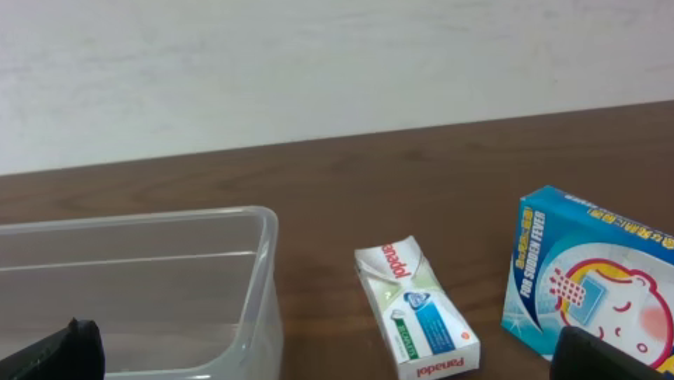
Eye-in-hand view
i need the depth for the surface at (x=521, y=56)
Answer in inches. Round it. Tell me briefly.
The z-distance from the camera to the surface at (x=521, y=56) is 23 inches.
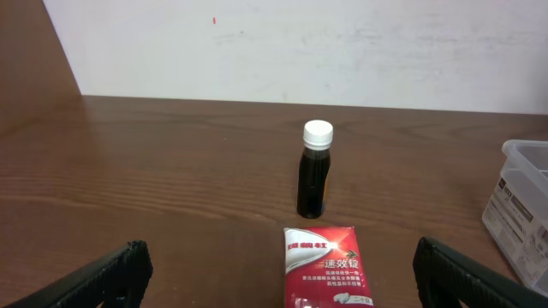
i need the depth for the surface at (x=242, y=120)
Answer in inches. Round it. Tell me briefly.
The z-distance from the camera to the surface at (x=242, y=120) is 22 inches.
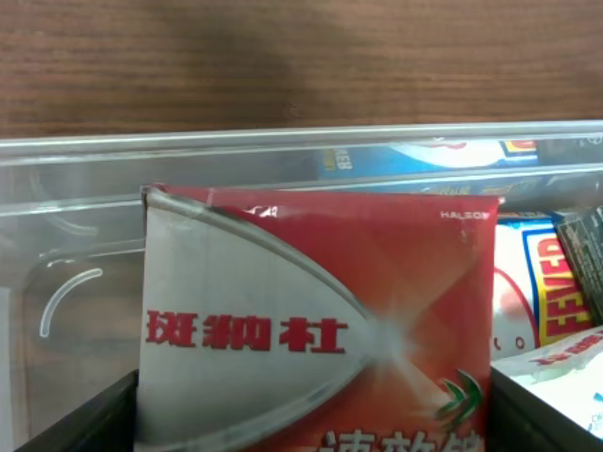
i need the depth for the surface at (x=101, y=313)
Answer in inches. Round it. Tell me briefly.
The z-distance from the camera to the surface at (x=101, y=313) is 7 inches.
